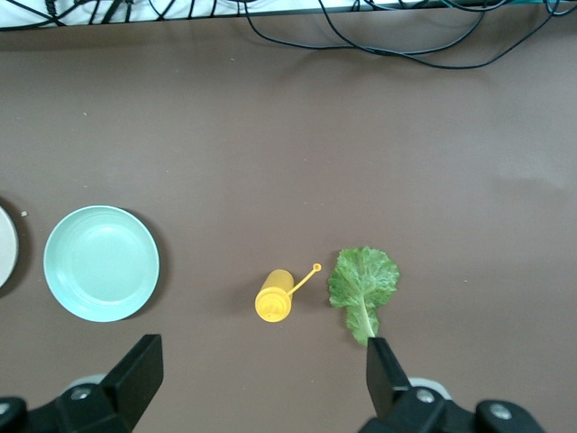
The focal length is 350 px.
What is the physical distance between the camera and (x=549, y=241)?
0.585 m

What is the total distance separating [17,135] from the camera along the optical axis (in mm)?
609

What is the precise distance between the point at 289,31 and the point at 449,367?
25.11 inches

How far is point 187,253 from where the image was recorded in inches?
23.84

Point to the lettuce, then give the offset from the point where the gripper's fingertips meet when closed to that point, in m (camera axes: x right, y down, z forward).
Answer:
(362, 281), offset (0.130, 0.046, 0.414)

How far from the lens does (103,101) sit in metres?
0.602

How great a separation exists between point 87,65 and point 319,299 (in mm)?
574

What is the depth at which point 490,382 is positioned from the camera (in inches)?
23.45

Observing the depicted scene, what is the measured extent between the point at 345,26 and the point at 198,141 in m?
0.315

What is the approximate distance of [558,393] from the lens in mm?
593

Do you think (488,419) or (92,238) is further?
(92,238)

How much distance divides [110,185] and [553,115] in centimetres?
76.4

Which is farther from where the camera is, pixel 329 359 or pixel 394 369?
pixel 329 359

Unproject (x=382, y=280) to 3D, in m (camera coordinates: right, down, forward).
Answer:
(0.153, 0.105, 0.580)

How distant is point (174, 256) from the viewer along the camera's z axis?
606 mm

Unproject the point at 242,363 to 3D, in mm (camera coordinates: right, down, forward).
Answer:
(-84, 255, 609)

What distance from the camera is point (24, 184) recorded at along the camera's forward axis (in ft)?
2.003

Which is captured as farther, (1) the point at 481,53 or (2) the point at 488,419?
(1) the point at 481,53
